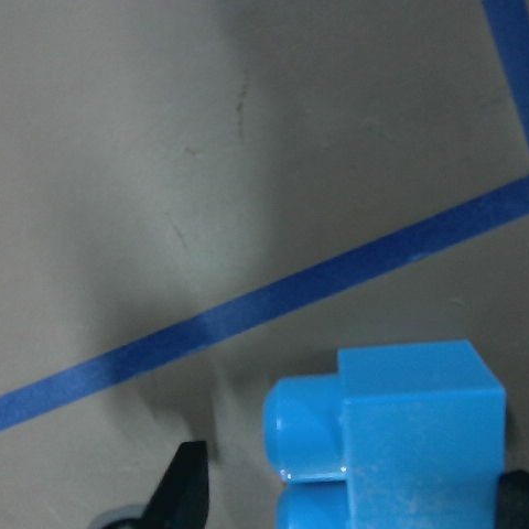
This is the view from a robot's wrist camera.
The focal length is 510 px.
- tool tip to the blue block at (x=396, y=438), distance please
- about 4.2 centimetres
